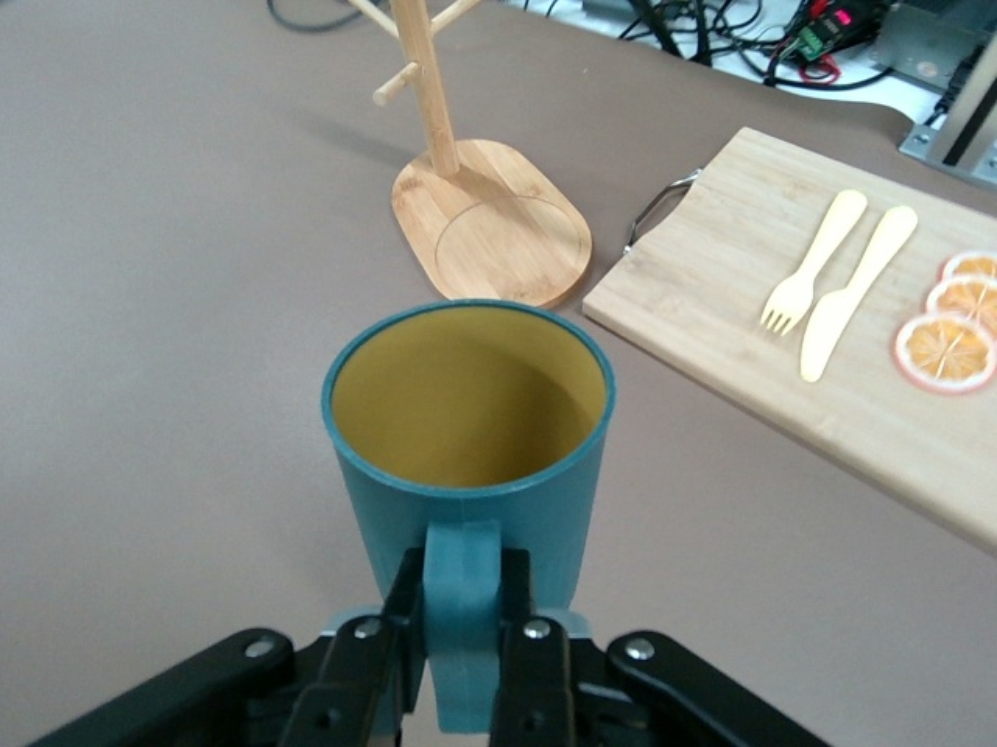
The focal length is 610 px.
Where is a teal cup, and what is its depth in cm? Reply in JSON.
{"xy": [469, 408], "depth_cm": 20.3}
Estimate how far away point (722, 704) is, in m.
0.095
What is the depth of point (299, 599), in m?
0.376
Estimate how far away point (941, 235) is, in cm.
43.9
